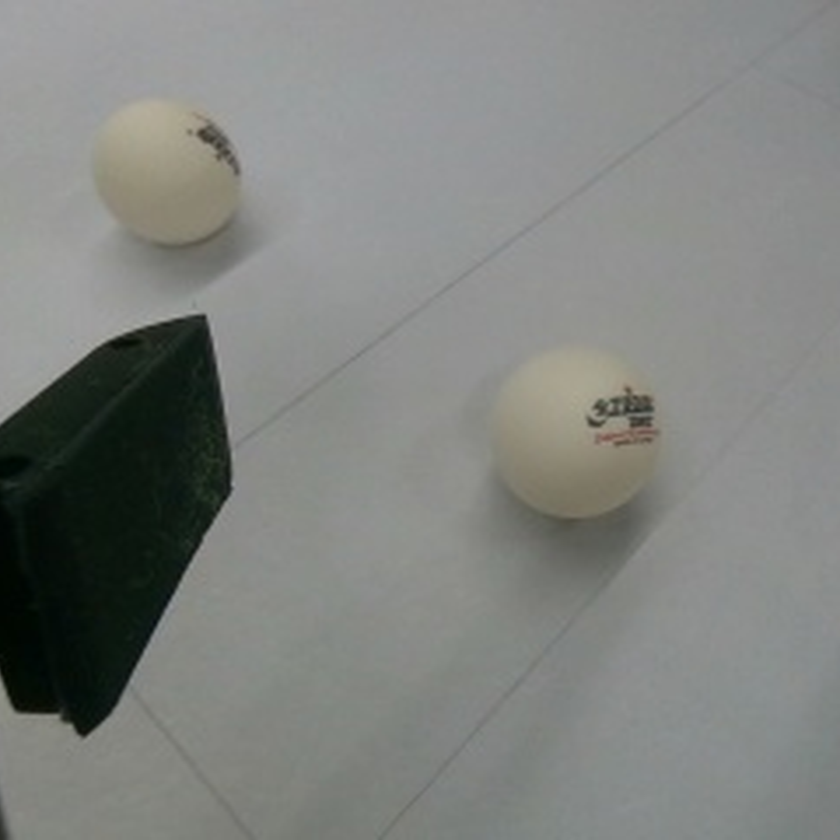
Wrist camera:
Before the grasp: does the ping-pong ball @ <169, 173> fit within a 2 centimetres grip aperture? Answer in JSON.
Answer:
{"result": false}
